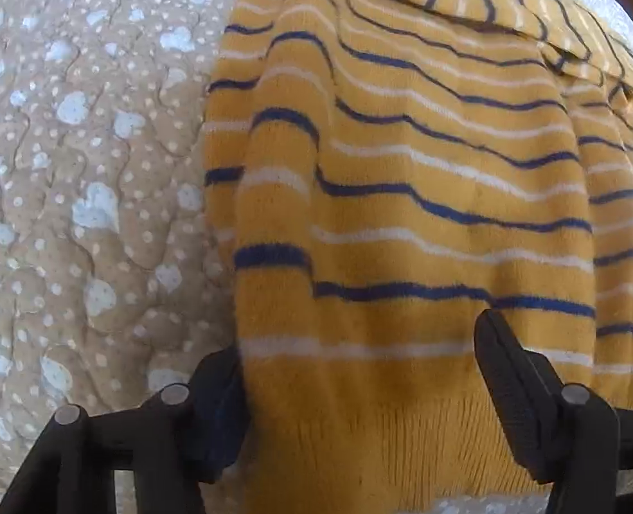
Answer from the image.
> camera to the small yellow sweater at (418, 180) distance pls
14.8 centimeters
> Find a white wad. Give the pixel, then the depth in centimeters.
Not in the image
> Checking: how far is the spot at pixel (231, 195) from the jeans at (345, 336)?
Not in view
